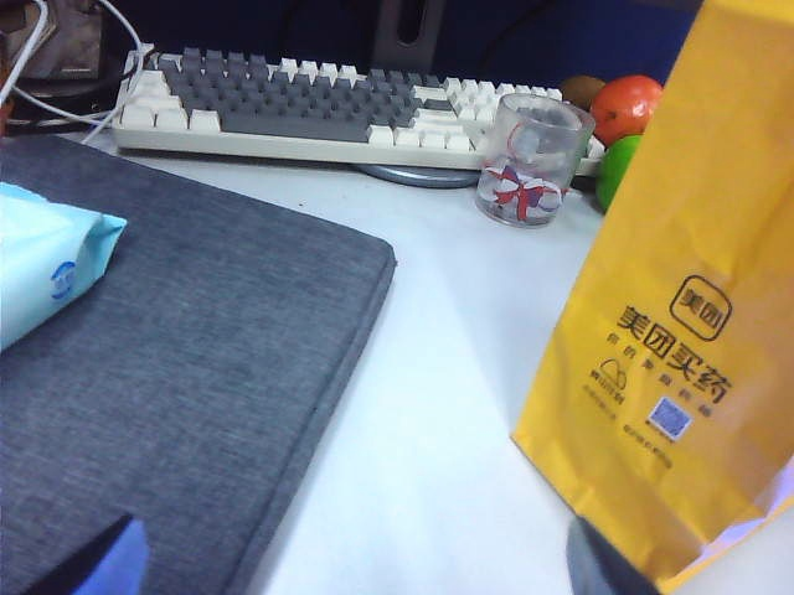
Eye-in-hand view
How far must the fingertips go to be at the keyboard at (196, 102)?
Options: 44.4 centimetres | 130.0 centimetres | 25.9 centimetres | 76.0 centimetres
44.4 centimetres
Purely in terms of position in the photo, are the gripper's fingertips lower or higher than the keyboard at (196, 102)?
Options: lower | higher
lower
